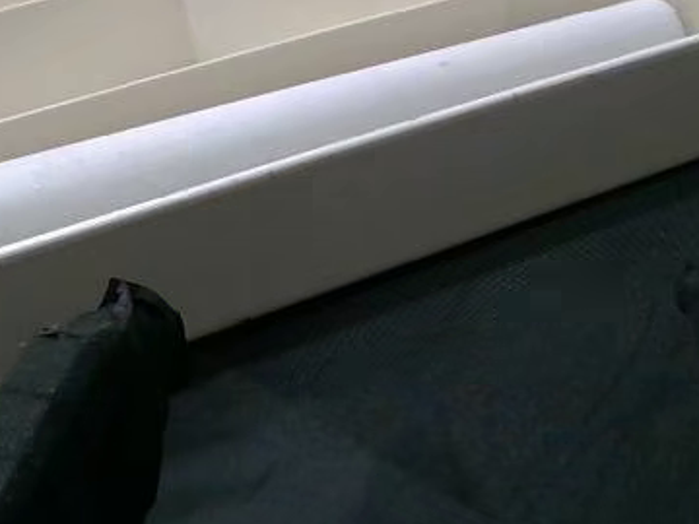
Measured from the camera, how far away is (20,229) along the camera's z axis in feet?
0.505

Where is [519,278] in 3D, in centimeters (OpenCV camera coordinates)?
(3.7, 0.3, 17.6)

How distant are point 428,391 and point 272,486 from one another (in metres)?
0.034

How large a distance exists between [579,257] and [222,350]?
8.1cm

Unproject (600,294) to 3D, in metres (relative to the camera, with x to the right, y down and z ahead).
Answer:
(0.053, 0.007, 0.170)

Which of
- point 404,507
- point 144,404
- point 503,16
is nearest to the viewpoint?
point 144,404

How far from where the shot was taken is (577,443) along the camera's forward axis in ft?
0.470

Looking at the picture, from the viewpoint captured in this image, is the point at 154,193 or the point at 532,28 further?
the point at 532,28

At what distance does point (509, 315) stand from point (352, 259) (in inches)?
1.38

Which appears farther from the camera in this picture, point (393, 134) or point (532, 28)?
point (532, 28)

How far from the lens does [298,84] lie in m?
0.189

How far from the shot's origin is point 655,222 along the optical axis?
7.20 inches

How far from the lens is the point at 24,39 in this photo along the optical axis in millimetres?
236

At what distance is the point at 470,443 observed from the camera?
147 millimetres

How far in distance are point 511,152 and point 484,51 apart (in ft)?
0.107

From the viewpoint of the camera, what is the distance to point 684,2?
7.58 inches

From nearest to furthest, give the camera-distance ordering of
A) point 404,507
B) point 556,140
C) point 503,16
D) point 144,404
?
point 144,404, point 404,507, point 556,140, point 503,16

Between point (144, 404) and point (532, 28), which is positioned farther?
point (532, 28)

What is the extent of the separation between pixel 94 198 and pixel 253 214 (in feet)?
0.110

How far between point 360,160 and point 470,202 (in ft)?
0.105

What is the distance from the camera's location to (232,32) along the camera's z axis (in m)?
0.244

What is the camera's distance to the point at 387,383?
0.159 m

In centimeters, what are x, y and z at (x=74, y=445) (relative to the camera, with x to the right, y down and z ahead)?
(-2.4, 1.6, 7.2)
